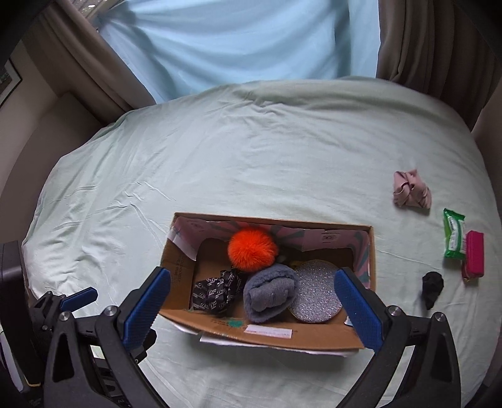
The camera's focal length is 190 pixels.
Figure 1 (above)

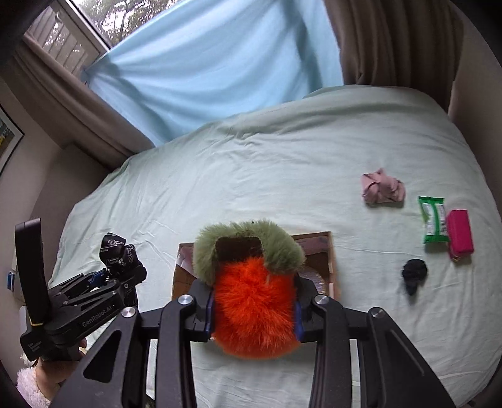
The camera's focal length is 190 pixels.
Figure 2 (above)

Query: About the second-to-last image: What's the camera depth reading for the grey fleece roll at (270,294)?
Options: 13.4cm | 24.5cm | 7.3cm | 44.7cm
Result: 24.5cm
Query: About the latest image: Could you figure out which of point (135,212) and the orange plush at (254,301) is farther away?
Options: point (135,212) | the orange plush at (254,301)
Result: point (135,212)
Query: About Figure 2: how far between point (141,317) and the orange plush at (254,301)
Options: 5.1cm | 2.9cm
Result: 5.1cm
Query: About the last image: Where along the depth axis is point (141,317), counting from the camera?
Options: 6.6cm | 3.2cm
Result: 6.6cm
